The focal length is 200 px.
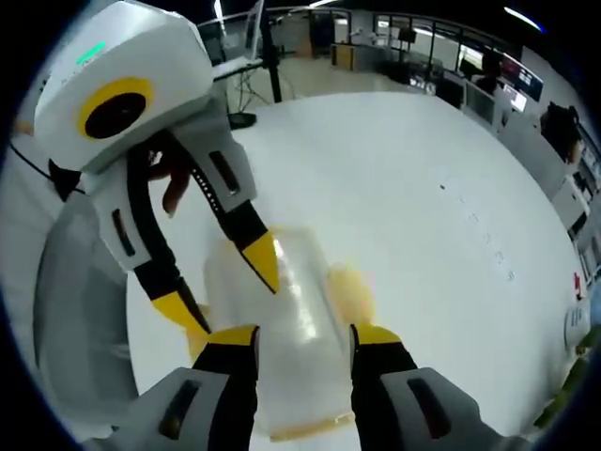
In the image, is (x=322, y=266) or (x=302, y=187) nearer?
(x=322, y=266)

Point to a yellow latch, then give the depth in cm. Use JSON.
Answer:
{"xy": [352, 287], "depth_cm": 21.8}

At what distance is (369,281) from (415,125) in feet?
1.560

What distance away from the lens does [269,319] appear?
204 millimetres

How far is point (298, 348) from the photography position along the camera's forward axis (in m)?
0.185

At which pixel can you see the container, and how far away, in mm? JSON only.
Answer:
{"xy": [296, 301], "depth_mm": 214}

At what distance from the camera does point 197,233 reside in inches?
10.82

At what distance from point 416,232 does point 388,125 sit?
12.94 inches

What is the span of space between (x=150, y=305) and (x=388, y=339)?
301mm

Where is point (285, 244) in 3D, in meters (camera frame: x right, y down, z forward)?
(-0.025, 0.018, 0.255)

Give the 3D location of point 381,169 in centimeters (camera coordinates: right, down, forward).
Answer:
(13.9, -11.0, 32.6)

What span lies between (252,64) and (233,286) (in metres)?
0.626

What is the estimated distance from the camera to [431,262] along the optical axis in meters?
0.224

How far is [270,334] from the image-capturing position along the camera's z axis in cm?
19.5

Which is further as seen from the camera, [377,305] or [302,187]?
[302,187]

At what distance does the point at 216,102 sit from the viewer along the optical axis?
3.19 inches

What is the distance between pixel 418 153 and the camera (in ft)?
1.167

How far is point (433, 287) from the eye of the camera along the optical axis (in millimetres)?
206

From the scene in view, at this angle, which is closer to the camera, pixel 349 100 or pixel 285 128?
pixel 285 128
